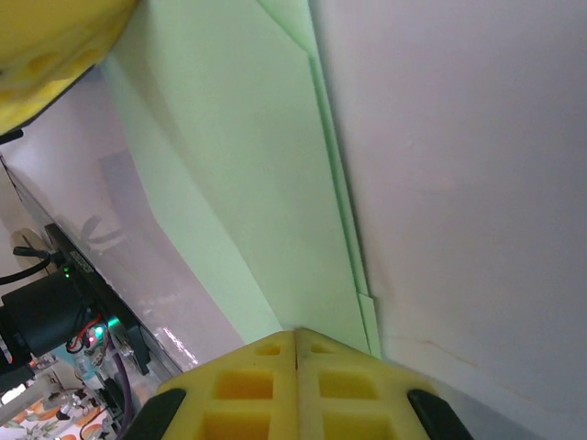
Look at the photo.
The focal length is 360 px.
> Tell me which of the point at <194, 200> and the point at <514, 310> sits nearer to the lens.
the point at <514, 310>
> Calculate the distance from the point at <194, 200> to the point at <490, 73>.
8.7 cm
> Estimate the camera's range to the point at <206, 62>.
7.7 cm
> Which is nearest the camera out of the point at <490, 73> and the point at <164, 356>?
the point at <490, 73>
